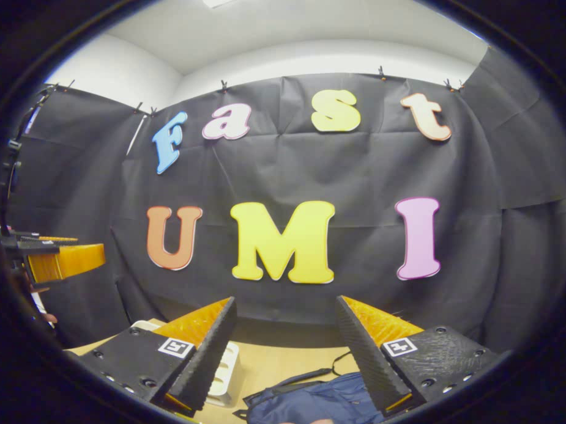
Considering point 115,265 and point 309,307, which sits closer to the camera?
point 309,307

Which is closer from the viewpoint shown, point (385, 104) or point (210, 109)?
point (385, 104)

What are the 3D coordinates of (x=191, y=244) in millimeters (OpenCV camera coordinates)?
(-359, 139, 727)

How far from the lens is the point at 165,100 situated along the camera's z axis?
3.558 feet

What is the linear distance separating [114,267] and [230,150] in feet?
2.85

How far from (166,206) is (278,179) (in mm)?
514

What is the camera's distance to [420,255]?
523 mm

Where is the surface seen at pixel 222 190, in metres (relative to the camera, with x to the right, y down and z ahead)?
(-0.235, -0.100, 0.762)

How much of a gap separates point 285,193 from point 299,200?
5.6 cm

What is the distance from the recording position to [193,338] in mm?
78

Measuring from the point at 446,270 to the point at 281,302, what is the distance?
598 mm

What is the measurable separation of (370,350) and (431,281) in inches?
25.99

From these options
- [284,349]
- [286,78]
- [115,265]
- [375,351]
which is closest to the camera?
[375,351]

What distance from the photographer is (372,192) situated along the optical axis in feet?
2.07

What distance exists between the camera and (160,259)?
2.441 feet

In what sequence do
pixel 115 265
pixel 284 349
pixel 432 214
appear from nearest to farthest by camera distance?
pixel 432 214 < pixel 284 349 < pixel 115 265

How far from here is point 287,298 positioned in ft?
2.02

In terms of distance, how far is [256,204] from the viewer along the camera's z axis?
715 mm

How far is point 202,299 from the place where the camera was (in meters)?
0.67

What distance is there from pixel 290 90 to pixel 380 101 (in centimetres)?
42.2

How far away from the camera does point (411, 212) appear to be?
568mm

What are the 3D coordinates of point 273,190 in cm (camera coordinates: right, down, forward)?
(-3.2, -8.9, 71.1)
